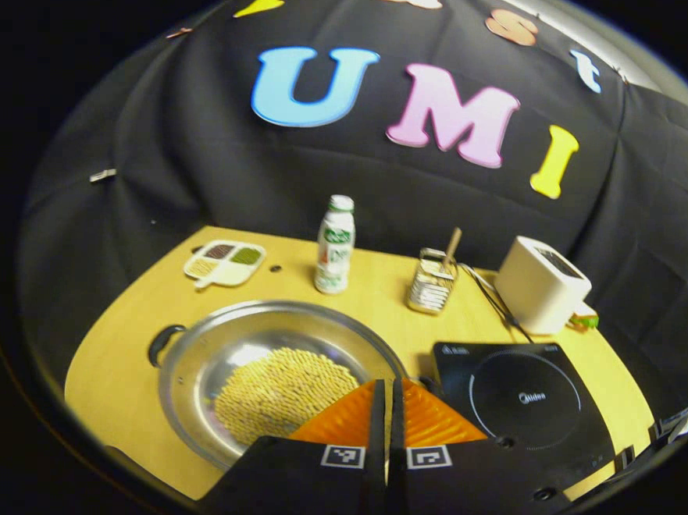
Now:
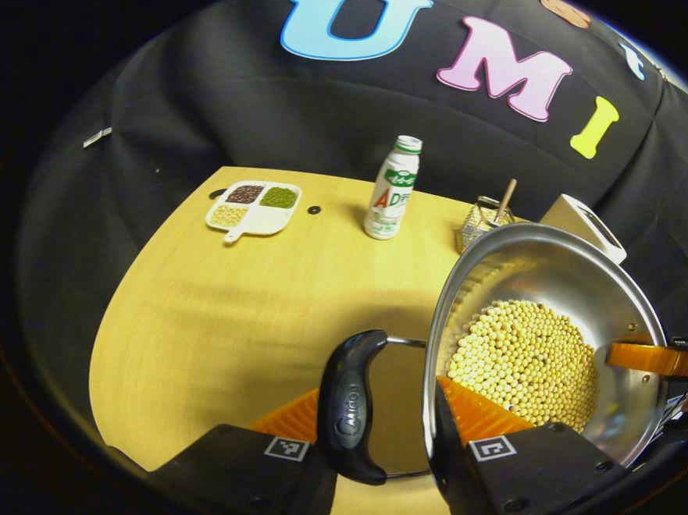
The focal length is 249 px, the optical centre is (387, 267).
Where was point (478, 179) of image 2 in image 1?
[434, 235]
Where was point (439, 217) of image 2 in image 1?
[392, 274]
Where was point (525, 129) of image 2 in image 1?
[480, 179]
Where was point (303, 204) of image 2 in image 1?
[266, 262]
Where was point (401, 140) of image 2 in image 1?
[334, 199]
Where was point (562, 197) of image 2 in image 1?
[517, 240]
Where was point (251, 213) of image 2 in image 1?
[220, 267]
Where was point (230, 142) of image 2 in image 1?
[212, 203]
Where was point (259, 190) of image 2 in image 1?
[231, 248]
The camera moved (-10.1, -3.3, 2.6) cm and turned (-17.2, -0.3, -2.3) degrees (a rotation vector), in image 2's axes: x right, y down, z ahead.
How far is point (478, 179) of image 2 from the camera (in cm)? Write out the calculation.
In image 1: (434, 235)
Lens distortion: too large to triangulate
Estimated depth ≈ 68.1 cm
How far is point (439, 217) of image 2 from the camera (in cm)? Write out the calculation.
In image 1: (392, 274)
Lens distortion: too large to triangulate
Estimated depth ≈ 55.7 cm
